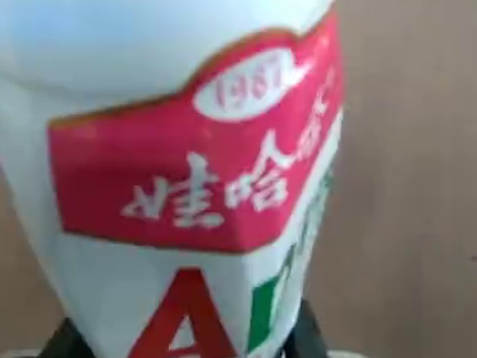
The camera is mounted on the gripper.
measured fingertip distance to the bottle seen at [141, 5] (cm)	12.4
